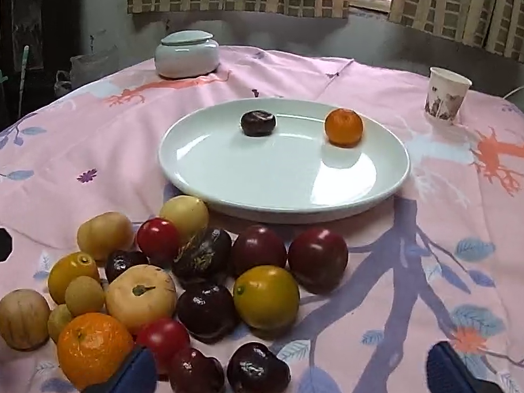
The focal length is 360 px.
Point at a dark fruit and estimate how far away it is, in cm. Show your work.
Position in the image: (258, 124)
Edge pixels: (240, 123), (276, 123)
Size in the image = 276 − 240 = 36 px
True size ≈ 4.3 cm
Distance from the camera = focal length × true size / size in the image = 360 × 4.3 / 36 = 43.0 cm
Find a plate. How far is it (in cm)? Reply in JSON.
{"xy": [206, 161], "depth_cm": 36.0}
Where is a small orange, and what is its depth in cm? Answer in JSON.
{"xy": [344, 128], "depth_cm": 38.8}
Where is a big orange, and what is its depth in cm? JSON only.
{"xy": [95, 348], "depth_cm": 15.8}
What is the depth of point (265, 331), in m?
0.217
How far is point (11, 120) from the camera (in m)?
1.370
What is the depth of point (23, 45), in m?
1.180
